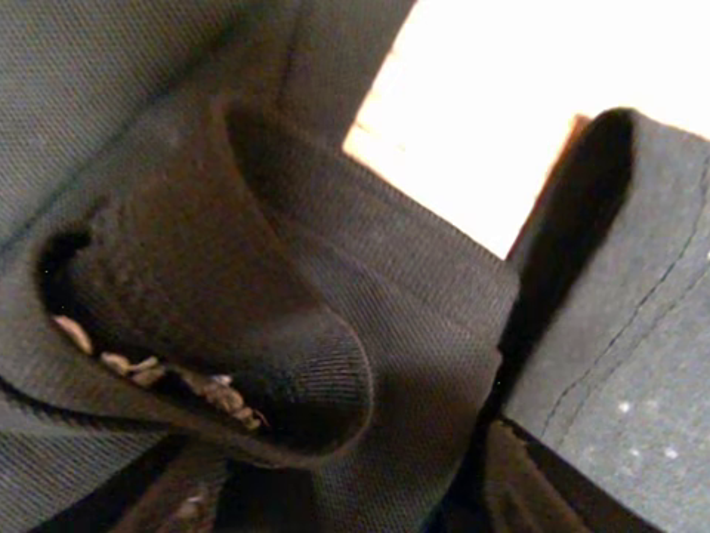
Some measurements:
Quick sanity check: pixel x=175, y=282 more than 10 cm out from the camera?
no
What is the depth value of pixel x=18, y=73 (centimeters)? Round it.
Estimated at 8 cm.
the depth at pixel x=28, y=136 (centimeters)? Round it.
Somewhere near 8 cm.
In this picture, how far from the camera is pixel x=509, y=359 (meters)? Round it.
About 0.11 m.
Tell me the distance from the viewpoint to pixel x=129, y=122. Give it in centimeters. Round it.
Somewhere near 9 cm.
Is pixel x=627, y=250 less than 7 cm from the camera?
no
